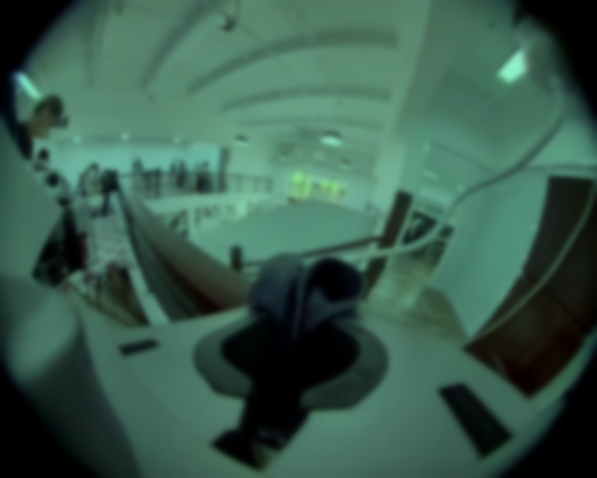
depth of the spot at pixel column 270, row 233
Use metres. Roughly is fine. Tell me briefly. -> Maybe 2.0 metres.
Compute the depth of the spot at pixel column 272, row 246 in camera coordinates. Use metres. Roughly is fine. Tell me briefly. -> It's 2.1 metres away.
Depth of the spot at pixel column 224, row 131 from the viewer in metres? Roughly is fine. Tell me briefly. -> Maybe 4.1 metres.
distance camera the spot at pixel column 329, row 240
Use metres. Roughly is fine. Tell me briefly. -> That's 1.6 metres.
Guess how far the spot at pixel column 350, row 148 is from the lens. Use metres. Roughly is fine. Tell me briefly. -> Close to 5.3 metres.
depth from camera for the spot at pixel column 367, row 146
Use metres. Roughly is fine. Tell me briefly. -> It's about 4.6 metres away.
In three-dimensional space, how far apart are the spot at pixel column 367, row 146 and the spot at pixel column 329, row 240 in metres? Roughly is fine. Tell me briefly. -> Estimated: 5.2 metres.
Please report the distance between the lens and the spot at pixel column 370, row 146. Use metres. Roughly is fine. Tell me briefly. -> Around 4.5 metres.
